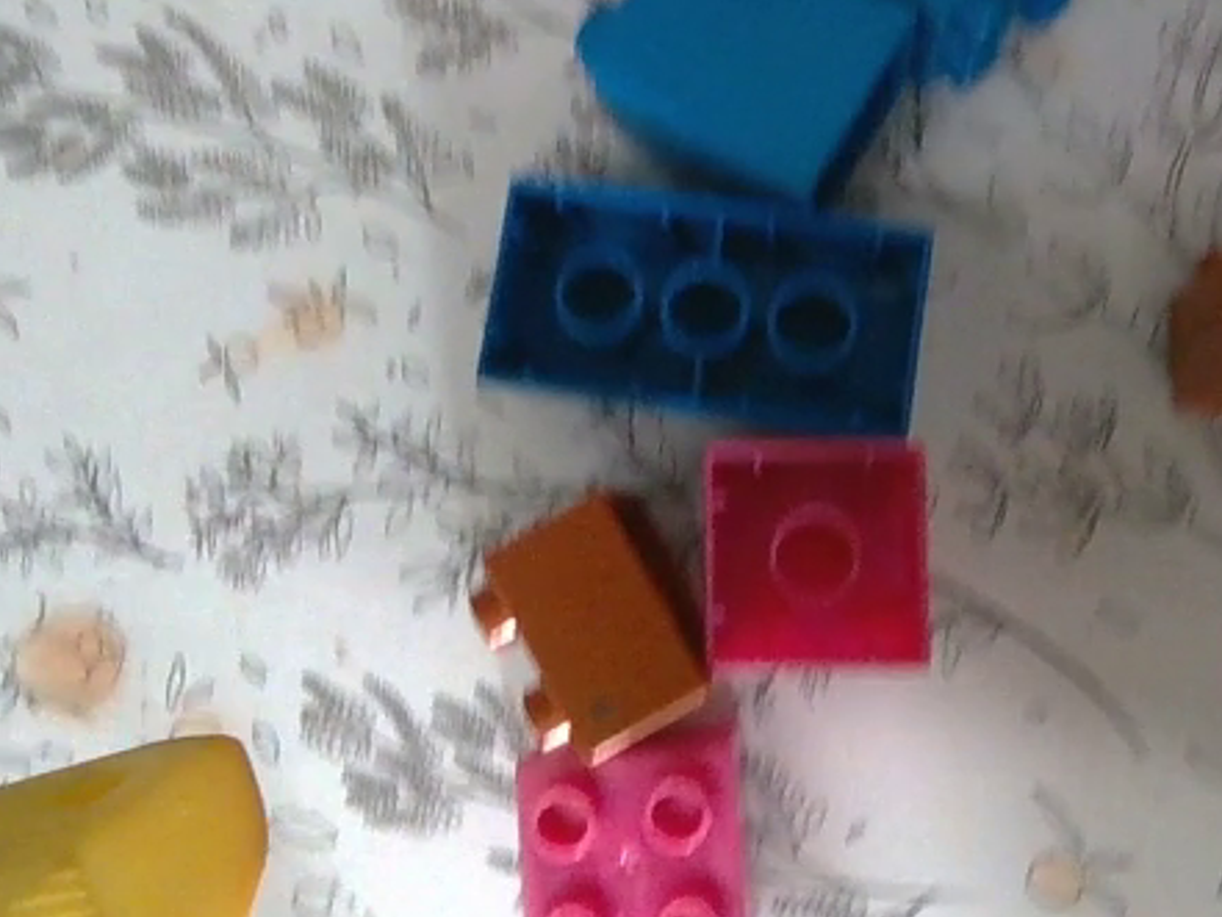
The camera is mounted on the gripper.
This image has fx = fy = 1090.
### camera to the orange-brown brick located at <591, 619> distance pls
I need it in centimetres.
Around 14.5 cm

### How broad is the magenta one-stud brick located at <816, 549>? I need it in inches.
Around 1.2 in

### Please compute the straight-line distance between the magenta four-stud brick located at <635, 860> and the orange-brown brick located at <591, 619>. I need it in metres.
Around 0.036 m

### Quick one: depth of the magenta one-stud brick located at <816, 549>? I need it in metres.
Around 0.154 m

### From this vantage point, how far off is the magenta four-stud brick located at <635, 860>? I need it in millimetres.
Around 152 mm

